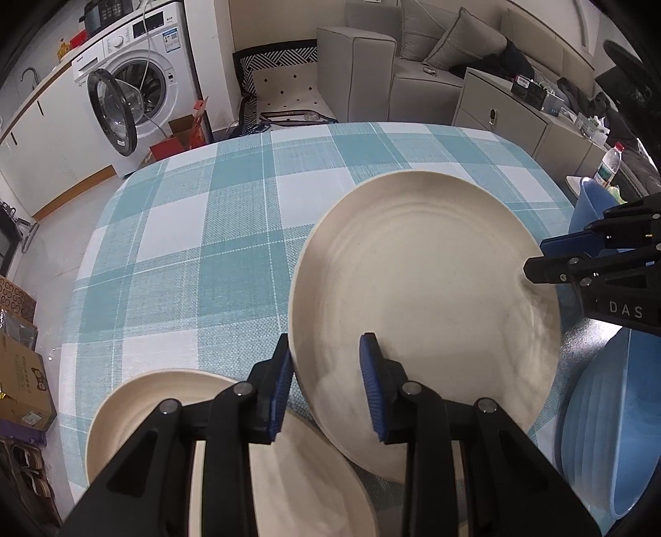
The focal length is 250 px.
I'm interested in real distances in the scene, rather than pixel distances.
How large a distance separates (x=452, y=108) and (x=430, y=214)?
1171 millimetres

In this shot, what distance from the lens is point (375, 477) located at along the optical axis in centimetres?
11.5

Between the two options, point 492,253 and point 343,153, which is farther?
point 343,153

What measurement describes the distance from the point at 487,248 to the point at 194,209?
0.270 m

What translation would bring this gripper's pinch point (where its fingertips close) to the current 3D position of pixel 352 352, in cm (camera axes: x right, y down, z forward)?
(1.3, 0.9, 0.8)

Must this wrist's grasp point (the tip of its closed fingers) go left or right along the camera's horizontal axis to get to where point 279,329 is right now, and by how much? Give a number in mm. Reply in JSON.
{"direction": "left", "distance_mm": 33}

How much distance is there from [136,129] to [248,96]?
0.774m

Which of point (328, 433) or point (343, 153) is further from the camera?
point (343, 153)

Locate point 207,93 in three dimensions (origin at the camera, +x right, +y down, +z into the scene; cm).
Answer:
(-57.3, -85.2, 86.5)

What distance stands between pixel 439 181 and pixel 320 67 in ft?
5.144

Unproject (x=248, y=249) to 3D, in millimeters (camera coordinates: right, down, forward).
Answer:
(-65, -21, 199)

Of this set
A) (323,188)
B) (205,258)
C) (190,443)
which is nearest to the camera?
(190,443)

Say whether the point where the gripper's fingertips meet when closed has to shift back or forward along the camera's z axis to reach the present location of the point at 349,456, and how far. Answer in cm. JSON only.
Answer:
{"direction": "back", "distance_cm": 3.4}

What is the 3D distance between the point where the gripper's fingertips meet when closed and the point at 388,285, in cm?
5.3

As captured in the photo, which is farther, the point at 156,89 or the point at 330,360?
the point at 156,89

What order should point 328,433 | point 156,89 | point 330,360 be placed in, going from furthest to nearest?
point 156,89 → point 330,360 → point 328,433

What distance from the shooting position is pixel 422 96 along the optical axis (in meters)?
0.867

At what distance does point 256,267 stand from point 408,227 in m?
0.116

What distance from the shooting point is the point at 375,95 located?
2.838 feet

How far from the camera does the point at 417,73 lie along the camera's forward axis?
840 mm

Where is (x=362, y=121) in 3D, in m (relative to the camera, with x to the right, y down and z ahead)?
(0.151, -0.681, 0.974)

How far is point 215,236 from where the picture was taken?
0.677 feet

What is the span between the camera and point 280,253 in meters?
0.197

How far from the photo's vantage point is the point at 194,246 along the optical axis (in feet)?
0.662

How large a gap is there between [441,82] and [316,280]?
3.915 ft

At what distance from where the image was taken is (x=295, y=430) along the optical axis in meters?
0.113

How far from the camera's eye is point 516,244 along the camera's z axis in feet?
0.527
